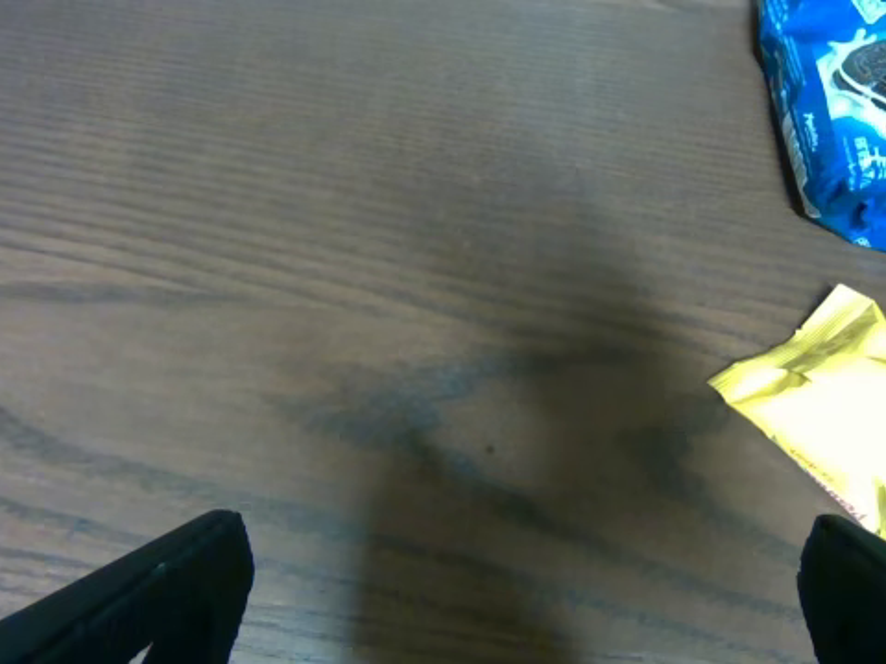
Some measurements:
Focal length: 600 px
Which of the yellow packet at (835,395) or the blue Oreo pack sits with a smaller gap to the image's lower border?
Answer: The yellow packet
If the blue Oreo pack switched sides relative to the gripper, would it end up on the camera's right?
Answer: No
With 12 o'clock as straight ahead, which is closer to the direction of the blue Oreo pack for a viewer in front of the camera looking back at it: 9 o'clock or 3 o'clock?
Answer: 9 o'clock
